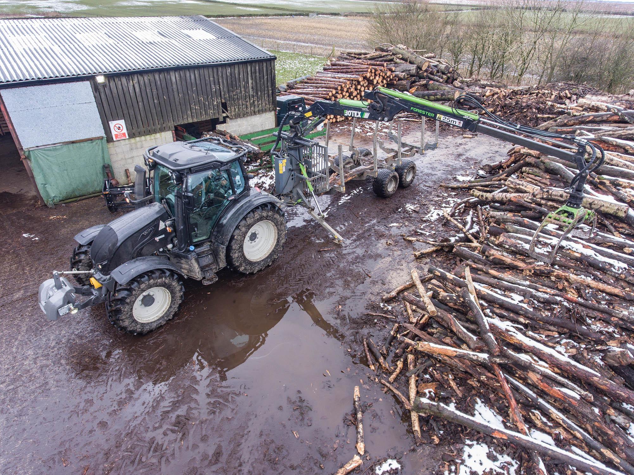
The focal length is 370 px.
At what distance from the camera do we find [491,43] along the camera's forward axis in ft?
73.3

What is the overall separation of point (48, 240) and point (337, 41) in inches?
1275

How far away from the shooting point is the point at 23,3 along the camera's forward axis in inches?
1748

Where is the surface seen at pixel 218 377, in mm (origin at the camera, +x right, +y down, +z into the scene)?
(-1463, 2082, 5484)

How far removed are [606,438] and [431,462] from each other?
204cm

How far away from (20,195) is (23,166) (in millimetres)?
2514

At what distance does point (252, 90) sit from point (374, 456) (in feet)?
40.0

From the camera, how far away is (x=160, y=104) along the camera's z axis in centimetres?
1140

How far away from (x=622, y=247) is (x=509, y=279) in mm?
2342

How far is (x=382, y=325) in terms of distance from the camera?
20.9ft

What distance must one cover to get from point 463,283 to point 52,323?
7.02 m

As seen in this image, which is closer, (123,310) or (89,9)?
(123,310)

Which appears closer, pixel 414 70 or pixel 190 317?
pixel 190 317

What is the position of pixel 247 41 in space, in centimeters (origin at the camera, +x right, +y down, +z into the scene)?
(-261, -738, 1385)

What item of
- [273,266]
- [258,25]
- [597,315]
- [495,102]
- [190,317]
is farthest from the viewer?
[258,25]

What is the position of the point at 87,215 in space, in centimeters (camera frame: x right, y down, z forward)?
(-607, -57, 974)

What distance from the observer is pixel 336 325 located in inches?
252

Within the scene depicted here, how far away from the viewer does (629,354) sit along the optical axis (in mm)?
4700

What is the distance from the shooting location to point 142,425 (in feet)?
15.8

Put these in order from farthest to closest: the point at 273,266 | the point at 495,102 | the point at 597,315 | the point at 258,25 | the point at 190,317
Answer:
the point at 258,25 > the point at 495,102 > the point at 273,266 > the point at 190,317 > the point at 597,315

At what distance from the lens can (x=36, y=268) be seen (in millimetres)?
7643

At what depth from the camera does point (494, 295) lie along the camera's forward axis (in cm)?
581

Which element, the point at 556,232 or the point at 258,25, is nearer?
the point at 556,232
